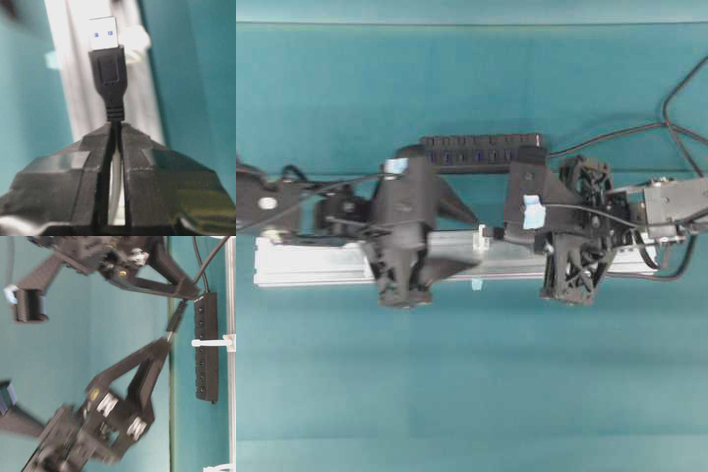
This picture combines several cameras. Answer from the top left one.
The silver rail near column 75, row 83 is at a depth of 21.8 centimeters.
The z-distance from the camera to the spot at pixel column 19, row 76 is 24.1 centimeters.
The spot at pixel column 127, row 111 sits 22.0 centimeters from the camera.
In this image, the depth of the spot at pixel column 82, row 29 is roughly 22.2 centimeters.
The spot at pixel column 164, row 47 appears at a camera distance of 24.6 centimeters.
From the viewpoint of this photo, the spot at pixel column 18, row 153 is 24.4 centimeters away.
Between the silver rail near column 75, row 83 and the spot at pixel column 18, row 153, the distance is 7.4 centimeters.
